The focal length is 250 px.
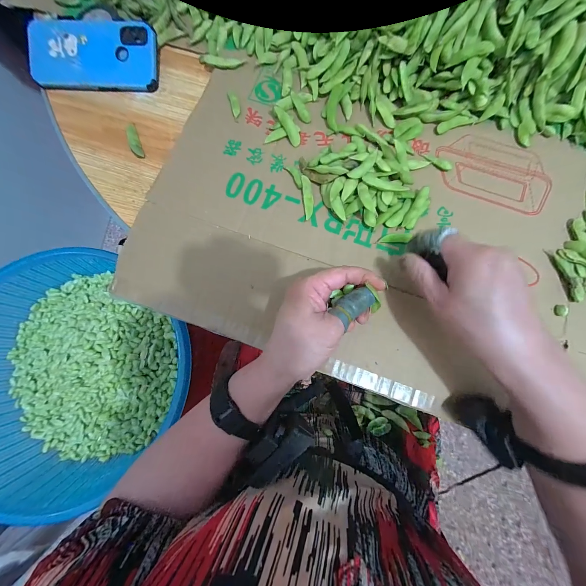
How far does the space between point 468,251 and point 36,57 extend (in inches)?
21.71

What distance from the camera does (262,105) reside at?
324mm

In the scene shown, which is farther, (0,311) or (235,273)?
(0,311)

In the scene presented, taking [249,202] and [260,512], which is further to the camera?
[249,202]

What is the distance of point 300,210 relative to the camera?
0.987ft

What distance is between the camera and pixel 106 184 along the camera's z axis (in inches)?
12.14

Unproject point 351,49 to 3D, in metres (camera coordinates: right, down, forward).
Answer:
(0.072, -0.298, 0.303)

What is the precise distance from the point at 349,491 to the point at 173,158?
1.444 feet

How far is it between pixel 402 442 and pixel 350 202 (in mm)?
389

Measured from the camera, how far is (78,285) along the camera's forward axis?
47.6cm

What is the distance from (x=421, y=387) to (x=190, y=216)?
1.058 ft

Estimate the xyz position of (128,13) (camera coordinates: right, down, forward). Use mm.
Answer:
(-226, -384, 341)

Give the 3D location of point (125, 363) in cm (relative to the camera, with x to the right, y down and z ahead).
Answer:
(-27.2, 11.5, 40.3)

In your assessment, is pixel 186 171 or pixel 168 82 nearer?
pixel 186 171

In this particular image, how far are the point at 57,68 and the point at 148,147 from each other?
16.0 cm

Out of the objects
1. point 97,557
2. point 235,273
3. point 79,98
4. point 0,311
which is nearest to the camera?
point 97,557

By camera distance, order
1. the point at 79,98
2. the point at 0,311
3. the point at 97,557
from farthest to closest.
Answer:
the point at 0,311 > the point at 79,98 > the point at 97,557

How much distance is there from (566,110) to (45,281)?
0.848 metres

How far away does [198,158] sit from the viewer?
31.1 centimetres

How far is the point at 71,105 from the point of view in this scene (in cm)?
32.2

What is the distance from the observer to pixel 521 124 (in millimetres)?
314

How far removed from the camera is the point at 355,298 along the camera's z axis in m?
0.221

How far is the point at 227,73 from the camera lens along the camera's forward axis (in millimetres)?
328
